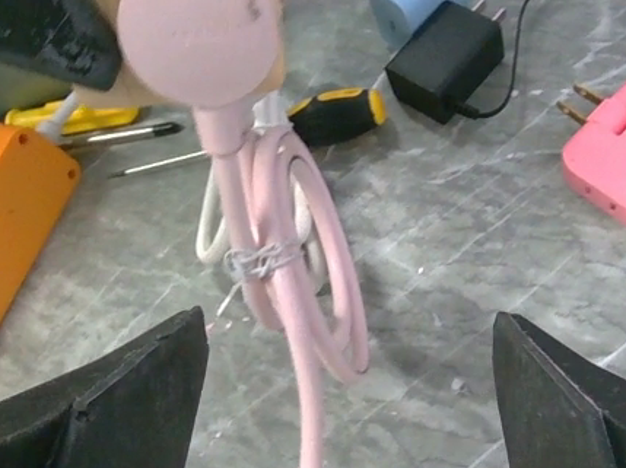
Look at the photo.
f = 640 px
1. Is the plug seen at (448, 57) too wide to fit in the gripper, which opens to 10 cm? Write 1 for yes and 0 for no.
0
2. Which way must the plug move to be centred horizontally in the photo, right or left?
left
